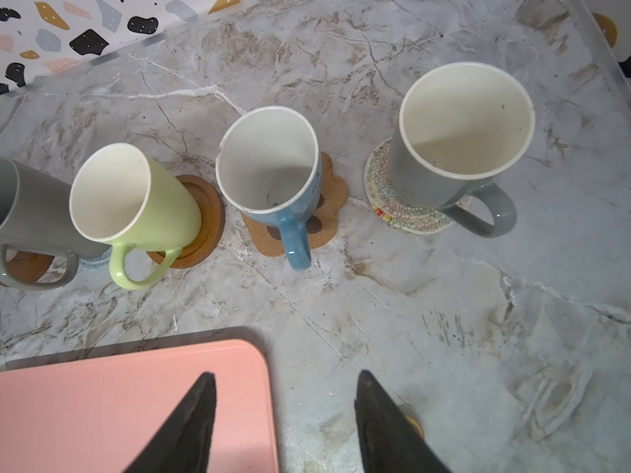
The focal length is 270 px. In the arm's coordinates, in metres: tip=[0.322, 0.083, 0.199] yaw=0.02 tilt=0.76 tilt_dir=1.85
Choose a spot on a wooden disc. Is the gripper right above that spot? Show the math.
Wooden disc: pixel (29, 265)
Spot straight below the gripper: (327, 337)
Error right in the picture ≈ -0.397 m
Error up in the picture ≈ 0.084 m
Picture right, in the arm's axes = (cos(yaw), sin(yaw)) = (cos(0.02), sin(0.02)) = (1.000, 0.020)
Picture up, in the arm's axes = (-sin(yaw), cos(yaw)) = (-0.020, 1.000)
Move = error right × picture right + error up × picture up = -0.397 × (1.000, 0.020) + 0.084 × (-0.020, 1.000) = (-0.399, 0.076) m
New position = tip + move = (0.322, 0.083) + (-0.399, 0.076) = (-0.077, 0.159) m
Distance to move = √((-0.399)² + 0.076²) = 0.406 m
Lined up (within 0.02 m)? 0.406 ≥ 0.02, so no
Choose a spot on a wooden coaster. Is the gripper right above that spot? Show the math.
Wooden coaster: pixel (193, 255)
Spot straight below the gripper: (327, 337)
Error right in the picture ≈ -0.148 m
Error up in the picture ≈ 0.084 m
Picture right, in the arm's axes = (cos(yaw), sin(yaw)) = (cos(0.02), sin(0.02)) = (1.000, 0.020)
Picture up, in the arm's axes = (-sin(yaw), cos(yaw)) = (-0.020, 1.000)
Move = error right × picture right + error up × picture up = -0.148 × (1.000, 0.020) + 0.084 × (-0.020, 1.000) = (-0.150, 0.081) m
New position = tip + move = (0.322, 0.083) + (-0.150, 0.081) = (0.172, 0.164) m
Distance to move = √((-0.150)² + 0.081²) = 0.170 m
Lined up (within 0.02 m)? 0.170 ≥ 0.02, so no
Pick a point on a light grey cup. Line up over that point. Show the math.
Light grey cup: pixel (11, 212)
Spot straight below the gripper: (327, 337)
Error right in the picture ≈ -0.259 m
Error up in the picture ≈ 0.104 m
Picture right, in the arm's axes = (cos(yaw), sin(yaw)) = (cos(0.02), sin(0.02)) = (1.000, 0.020)
Picture up, in the arm's axes = (-sin(yaw), cos(yaw)) = (-0.020, 1.000)
Move = error right × picture right + error up × picture up = -0.259 × (1.000, 0.020) + 0.104 × (-0.020, 1.000) = (-0.261, 0.099) m
New position = tip + move = (0.322, 0.083) + (-0.261, 0.099) = (0.061, 0.182) m
Distance to move = √((-0.261)² + 0.099²) = 0.279 m
Lined up before moving (within 0.02 m)? 0.279 ≥ 0.02, so no
